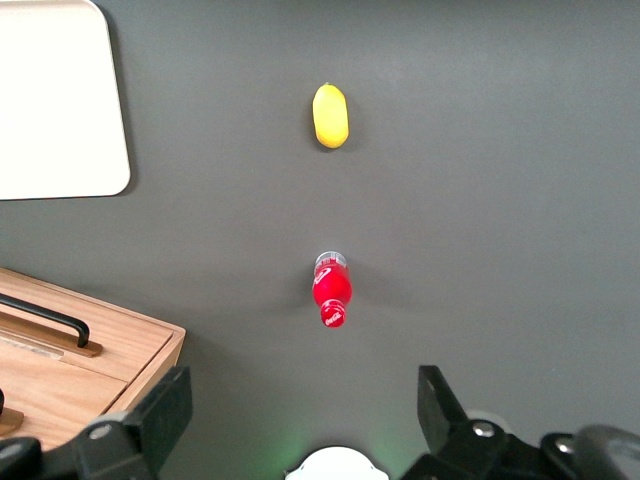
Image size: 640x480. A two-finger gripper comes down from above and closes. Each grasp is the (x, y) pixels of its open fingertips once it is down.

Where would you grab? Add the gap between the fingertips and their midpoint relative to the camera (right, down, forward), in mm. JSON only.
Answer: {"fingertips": [[311, 305], [353, 304]], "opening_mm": 51, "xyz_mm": [10, 79, 471]}

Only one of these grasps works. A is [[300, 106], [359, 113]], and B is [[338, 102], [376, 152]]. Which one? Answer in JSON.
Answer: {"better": "A", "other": "finger_hits_object"}

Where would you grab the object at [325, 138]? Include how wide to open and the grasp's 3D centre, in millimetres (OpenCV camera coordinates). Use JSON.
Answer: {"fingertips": [[306, 118], [352, 115]], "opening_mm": 65, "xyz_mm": [7, -173, 540]}

